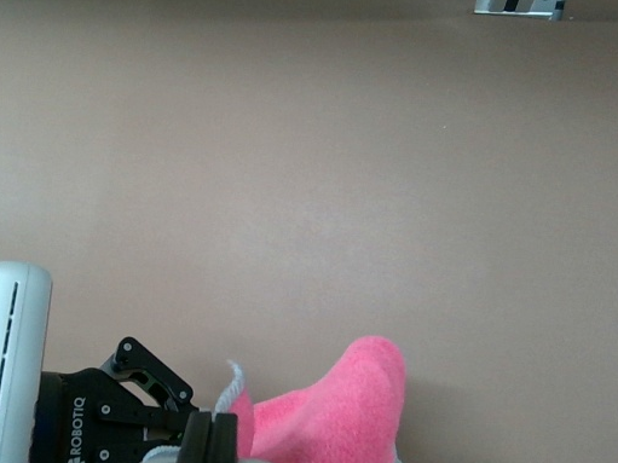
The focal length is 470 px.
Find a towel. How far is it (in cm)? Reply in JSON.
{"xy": [341, 421], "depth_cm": 24.9}
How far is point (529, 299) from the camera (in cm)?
43.5
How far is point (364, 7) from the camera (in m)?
0.52
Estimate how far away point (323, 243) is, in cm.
50.0
